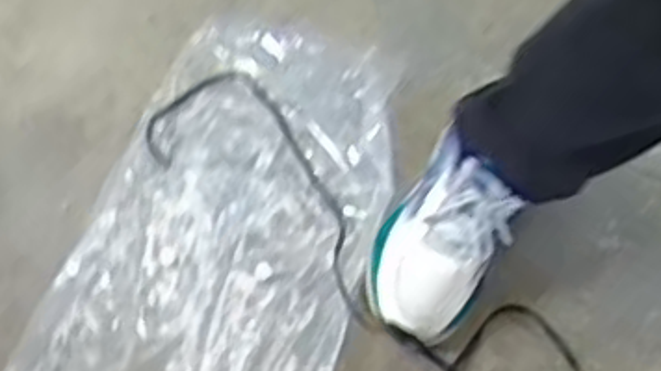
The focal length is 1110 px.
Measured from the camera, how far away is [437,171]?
3.410ft

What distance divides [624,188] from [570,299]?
134 millimetres

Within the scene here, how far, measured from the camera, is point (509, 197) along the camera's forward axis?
101.3 cm

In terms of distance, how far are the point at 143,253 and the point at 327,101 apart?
0.256 m

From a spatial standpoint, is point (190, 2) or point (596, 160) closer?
point (596, 160)

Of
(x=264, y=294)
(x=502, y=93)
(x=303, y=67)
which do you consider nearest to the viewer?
(x=502, y=93)

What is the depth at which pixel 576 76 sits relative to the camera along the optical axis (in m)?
0.882

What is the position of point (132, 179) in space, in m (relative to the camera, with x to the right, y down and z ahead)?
(-0.202, -0.007, 1.130)

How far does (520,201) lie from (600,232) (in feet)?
0.442

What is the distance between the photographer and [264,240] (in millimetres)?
1105

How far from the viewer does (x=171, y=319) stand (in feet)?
3.418

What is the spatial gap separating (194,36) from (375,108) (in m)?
0.239

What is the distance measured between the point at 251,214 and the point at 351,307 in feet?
0.497

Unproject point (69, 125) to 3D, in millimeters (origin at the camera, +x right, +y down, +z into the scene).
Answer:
(-271, -63, 1146)

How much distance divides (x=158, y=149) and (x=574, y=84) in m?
0.453

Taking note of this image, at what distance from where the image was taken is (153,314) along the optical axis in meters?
1.044

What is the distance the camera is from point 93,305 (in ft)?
3.346

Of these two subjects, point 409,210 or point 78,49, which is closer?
point 409,210

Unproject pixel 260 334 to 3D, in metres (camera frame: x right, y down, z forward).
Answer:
(-0.065, 0.140, 1.040)

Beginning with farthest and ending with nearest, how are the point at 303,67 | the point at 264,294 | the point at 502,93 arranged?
the point at 303,67
the point at 264,294
the point at 502,93

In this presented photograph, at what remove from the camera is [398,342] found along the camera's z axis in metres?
1.007

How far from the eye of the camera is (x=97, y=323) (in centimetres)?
102.0

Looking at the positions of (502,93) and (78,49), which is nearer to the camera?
(502,93)
